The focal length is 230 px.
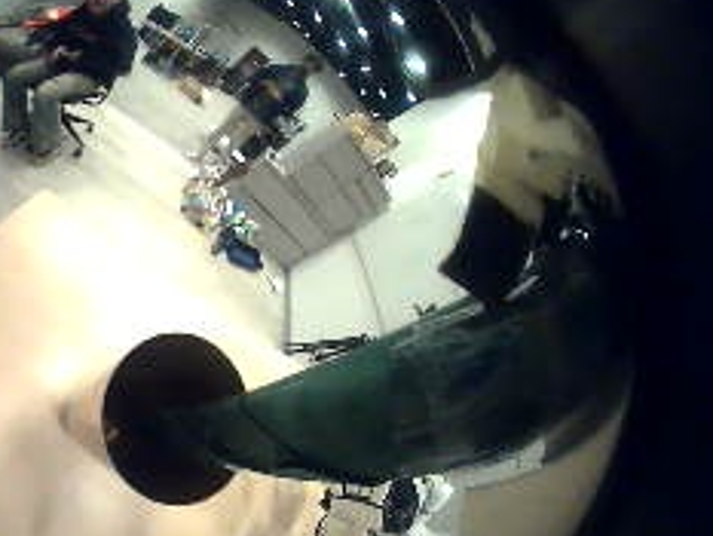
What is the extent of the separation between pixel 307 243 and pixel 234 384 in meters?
2.08

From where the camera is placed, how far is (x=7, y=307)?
0.04m

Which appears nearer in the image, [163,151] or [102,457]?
[102,457]

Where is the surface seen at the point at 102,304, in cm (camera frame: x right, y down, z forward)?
(-35.3, 4.0, 18.6)

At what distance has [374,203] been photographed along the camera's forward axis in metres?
2.07

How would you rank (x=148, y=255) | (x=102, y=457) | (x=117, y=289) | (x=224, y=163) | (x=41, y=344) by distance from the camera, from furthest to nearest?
(x=224, y=163)
(x=148, y=255)
(x=117, y=289)
(x=41, y=344)
(x=102, y=457)

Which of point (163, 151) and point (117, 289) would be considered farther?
point (163, 151)

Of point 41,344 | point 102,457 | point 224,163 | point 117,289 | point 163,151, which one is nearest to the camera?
point 102,457

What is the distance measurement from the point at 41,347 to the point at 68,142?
1.73 metres

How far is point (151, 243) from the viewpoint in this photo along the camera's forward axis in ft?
3.01

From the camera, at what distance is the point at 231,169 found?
1.91 metres

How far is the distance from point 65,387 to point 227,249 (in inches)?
61.71

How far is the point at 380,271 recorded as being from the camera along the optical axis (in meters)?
1.76

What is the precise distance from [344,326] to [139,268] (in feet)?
4.58

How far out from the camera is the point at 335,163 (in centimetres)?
176.8

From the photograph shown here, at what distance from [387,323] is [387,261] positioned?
0.48 m

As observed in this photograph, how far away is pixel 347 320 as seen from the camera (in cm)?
161.2

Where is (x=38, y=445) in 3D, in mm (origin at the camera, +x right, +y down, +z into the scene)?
(-298, 192, 20)

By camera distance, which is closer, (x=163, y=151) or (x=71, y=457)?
(x=71, y=457)

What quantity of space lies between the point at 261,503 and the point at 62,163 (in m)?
1.85

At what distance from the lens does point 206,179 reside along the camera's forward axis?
155.6 cm

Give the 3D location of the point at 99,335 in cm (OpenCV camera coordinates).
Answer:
(-33.4, 8.4, 16.3)

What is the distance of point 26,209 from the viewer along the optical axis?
9.7cm
